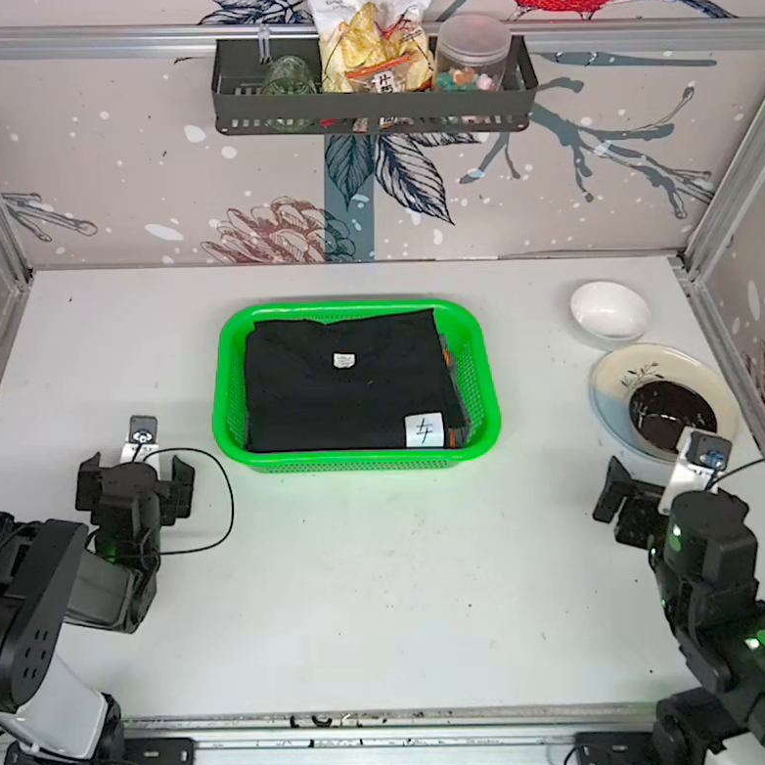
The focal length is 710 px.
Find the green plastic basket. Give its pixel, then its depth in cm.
(471, 332), 103.0 cm
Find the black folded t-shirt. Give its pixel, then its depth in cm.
(362, 382), 101.3 cm
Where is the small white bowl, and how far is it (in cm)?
(605, 310), 112.7 cm
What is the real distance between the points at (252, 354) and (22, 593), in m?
0.57
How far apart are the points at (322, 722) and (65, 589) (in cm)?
42.9
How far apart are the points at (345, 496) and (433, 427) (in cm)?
15.3
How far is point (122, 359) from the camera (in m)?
1.12
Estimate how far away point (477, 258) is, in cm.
126.6
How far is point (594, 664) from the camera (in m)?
0.84
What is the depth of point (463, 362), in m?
1.06
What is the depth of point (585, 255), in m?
1.29
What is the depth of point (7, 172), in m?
1.12
